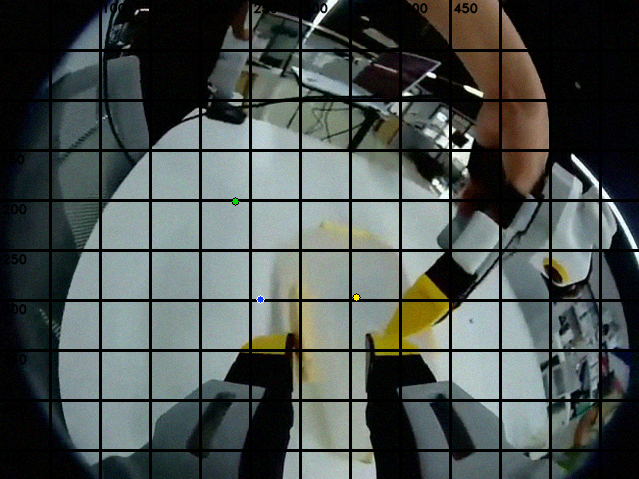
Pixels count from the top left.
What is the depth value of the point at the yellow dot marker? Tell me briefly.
It's roughly 9.4 in from the lens.
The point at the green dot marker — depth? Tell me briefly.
The depth is 9.6 in.
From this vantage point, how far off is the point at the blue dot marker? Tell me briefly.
The camera is 7.2 in from the point at the blue dot marker.
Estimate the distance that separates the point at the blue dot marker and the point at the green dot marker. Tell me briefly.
About 5.3 in apart.
